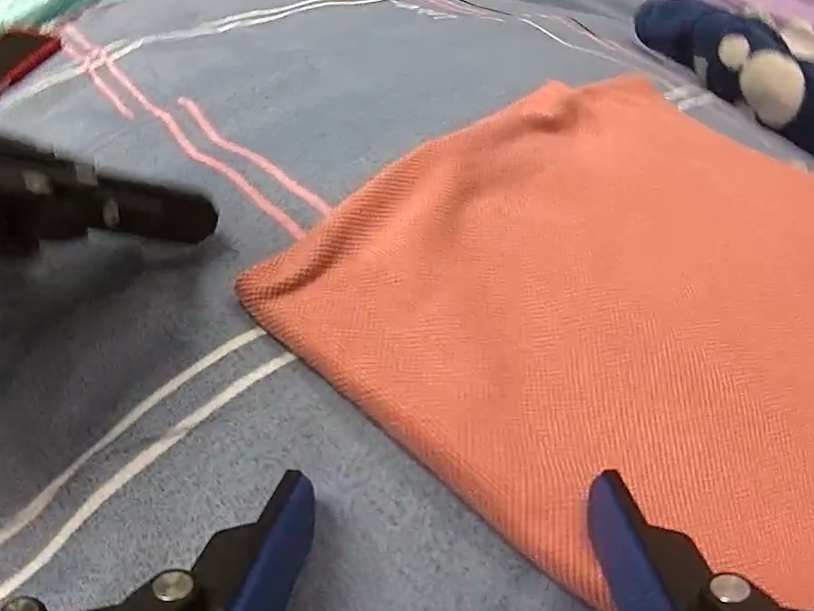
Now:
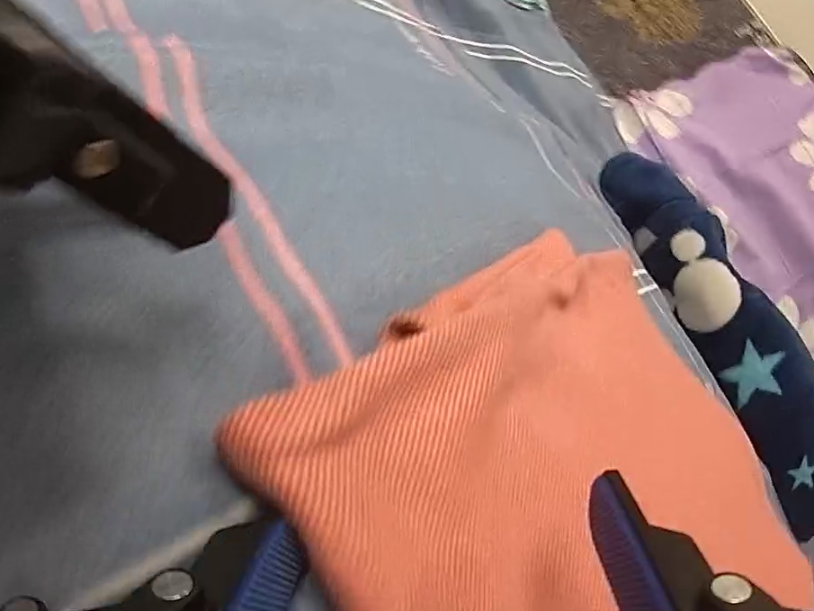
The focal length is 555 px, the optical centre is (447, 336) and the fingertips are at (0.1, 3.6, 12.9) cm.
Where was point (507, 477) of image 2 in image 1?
[492, 255]
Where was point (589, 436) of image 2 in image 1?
[607, 215]
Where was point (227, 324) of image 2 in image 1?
[246, 231]
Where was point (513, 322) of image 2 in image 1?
[468, 146]
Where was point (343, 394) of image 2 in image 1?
[318, 238]
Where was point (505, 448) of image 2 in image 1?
[479, 234]
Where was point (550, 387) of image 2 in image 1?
[537, 185]
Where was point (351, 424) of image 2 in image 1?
[326, 255]
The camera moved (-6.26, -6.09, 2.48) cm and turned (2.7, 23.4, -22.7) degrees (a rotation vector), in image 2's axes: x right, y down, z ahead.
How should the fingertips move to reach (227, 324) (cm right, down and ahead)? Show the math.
In image 1: (246, 231)
Lens distortion: too large to triangulate
Estimated depth ~ 11.2 cm
Right of the camera ~ -4.7 cm
Down from the camera ~ -0.3 cm
From the fingertips = (right, down, depth) - fingertips = (-4.7, -0.3, 11.2) - (0.1, 3.6, 12.9) = (-4.8, -3.9, -1.7) cm
Between the fingers? no
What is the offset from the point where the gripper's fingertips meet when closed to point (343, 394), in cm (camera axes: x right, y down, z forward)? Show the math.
In image 1: (318, 238)
Lens distortion: small
With the camera's turn undone = (318, 238) rotated by (-2.7, -23.4, 22.7) degrees = (104, 149)
Parallax in y = 149 - 394 = -245 px
Pixels from centre = 149 - 336 = -187 px
Depth = (focal length * move down - pixels from centre * move ahead) / parallax = (555 * (-6.09) - (-187) * 2.48) / (-245) = (-3379.95 - (-463.76)) / (-245) = -2916.19 / (-245) = 11.9 cm
Right of the camera = (x - centre x) * depth / focal length = (343 - 447) * 11.9 / 555 = -2.2 cm
Down from the camera = (y - centre y) * depth / focal length = (394 - 336) * 11.9 / 555 = 1.2 cm
From the fingertips = (right, down, depth) - fingertips = (-2.2, 1.2, 11.9) - (0.1, 3.6, 12.9) = (-2.3, -2.4, -1.0) cm
Between the fingers? no
